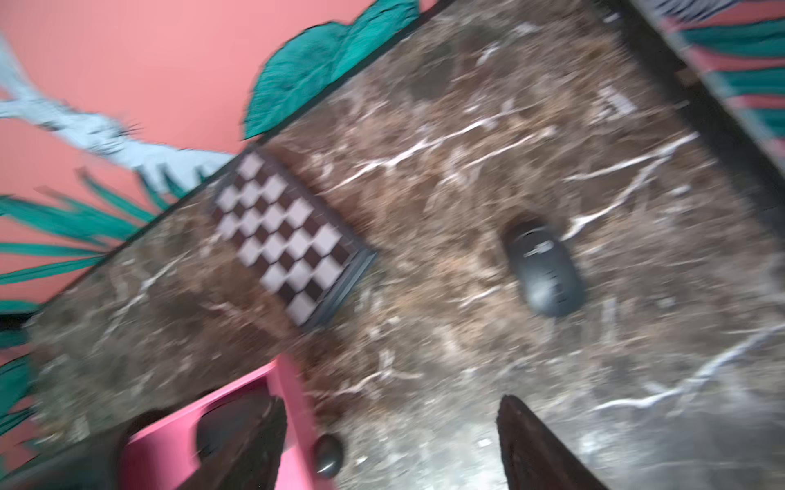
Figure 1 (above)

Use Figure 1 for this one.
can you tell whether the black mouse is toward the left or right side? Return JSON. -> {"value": "right"}
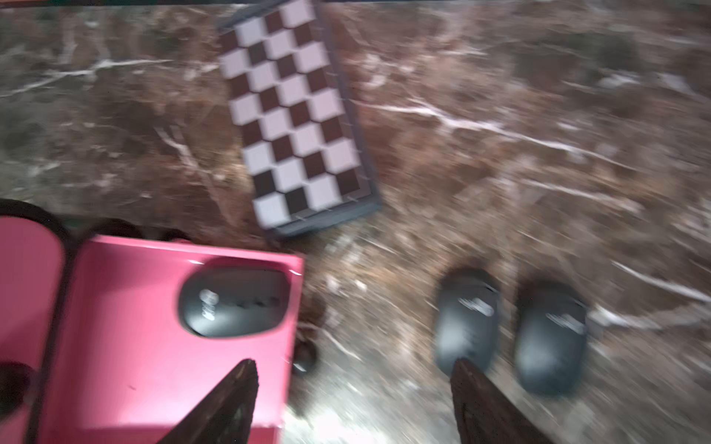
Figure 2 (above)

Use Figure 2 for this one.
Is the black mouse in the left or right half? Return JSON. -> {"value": "right"}
